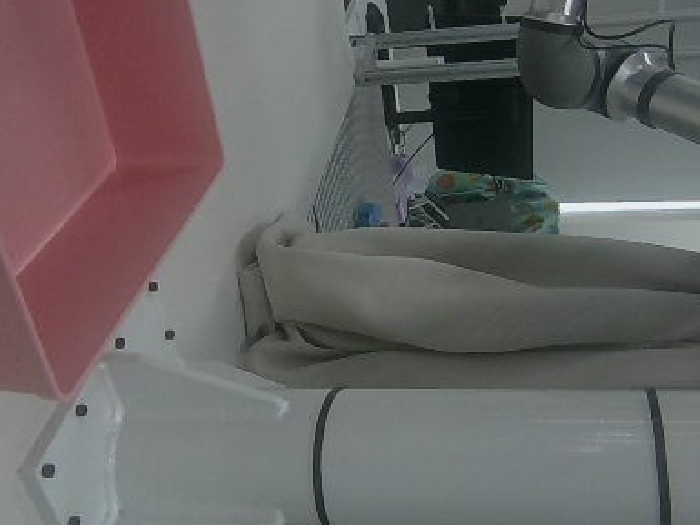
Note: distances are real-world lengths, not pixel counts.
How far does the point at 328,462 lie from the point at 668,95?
0.836 m

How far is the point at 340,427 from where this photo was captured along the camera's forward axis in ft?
2.252

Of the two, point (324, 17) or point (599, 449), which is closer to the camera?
point (599, 449)

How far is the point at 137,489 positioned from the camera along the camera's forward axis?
0.708m

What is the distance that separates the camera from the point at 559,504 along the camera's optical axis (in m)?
0.642

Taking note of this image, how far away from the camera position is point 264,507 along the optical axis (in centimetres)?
68.8

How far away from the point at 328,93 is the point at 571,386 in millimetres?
793

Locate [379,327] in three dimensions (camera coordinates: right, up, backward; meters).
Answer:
(0.036, -0.080, -1.033)

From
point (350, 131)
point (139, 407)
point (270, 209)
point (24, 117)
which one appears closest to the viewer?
point (24, 117)

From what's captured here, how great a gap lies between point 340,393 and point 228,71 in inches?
19.63

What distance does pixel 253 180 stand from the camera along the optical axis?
1.137 meters

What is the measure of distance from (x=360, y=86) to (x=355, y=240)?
806mm

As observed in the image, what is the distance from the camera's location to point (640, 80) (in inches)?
49.17

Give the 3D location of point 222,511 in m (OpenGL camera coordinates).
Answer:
(-0.103, -0.201, -0.692)

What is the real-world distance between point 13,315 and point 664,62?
1.102 metres

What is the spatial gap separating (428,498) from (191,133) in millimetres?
364

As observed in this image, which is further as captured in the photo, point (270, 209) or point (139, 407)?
point (270, 209)

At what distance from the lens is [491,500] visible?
0.652 metres

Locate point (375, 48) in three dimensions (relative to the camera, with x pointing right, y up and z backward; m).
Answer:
(0.062, 0.520, -2.004)

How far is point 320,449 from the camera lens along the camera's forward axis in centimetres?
67.9

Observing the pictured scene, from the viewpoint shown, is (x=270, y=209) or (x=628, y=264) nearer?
(x=628, y=264)

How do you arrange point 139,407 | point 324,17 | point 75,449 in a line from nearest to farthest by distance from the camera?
1. point 75,449
2. point 139,407
3. point 324,17

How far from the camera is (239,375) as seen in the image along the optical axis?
793 millimetres
